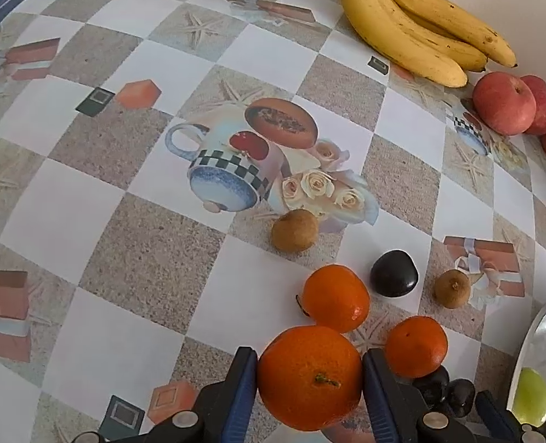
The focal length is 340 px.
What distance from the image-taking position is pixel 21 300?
146 millimetres

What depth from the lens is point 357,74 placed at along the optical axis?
268 millimetres

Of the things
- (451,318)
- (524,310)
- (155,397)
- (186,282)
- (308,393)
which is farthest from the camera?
(524,310)

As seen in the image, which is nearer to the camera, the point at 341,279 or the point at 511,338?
the point at 341,279

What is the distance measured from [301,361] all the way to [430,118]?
25.8 cm

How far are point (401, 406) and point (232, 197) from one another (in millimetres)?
150

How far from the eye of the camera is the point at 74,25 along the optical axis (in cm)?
22.2

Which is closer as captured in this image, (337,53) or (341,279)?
(341,279)

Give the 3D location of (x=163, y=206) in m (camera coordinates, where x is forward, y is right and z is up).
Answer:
(0.187, -0.063, 0.010)

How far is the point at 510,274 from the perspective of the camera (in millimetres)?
235

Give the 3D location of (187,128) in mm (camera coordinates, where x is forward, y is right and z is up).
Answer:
(210, -56, 62)

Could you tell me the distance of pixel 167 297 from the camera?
0.552 feet

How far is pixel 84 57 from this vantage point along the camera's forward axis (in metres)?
0.21

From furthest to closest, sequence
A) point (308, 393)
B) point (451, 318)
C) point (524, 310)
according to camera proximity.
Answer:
point (524, 310) → point (451, 318) → point (308, 393)

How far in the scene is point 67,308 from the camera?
5.97 inches

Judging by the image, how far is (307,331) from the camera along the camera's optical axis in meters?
0.11

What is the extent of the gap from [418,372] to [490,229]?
15.7 centimetres

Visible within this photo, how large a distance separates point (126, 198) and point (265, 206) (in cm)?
8.3

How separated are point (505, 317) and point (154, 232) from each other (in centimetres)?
26.6

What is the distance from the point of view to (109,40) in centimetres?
22.4

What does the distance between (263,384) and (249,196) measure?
0.392ft

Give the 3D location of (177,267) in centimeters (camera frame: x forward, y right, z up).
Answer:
(17.6, -5.2, -2.4)

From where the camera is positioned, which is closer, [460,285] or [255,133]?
[460,285]
